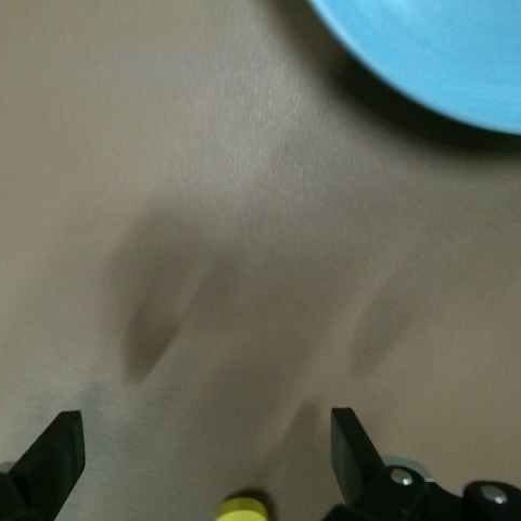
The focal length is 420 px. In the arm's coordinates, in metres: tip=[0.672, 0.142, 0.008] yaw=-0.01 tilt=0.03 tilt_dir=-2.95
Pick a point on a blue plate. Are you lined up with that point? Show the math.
Blue plate: at (495, 64)
Where the gripper would land: (210, 400)
Offset right in the picture ≈ 0.107 m
Offset up in the picture ≈ 0.131 m
Picture right, in the arm's axes = (cos(yaw), sin(yaw)) = (cos(-0.01), sin(-0.01)) = (1.000, -0.010)
Picture up, in the arm's axes = (-sin(yaw), cos(yaw)) = (0.010, 1.000)
Move = offset right * picture right + offset up * picture up = 0.107 * (1.000, -0.010) + 0.131 * (0.010, 1.000) = (0.108, 0.130) m
Goal = tip + move = (0.672, 0.142) + (0.108, 0.130) = (0.780, 0.272) m
Distance to move = sqrt(0.108^2 + 0.130^2) = 0.169 m
Lined up (within 0.02 m)? 0.169 >= 0.02, so no
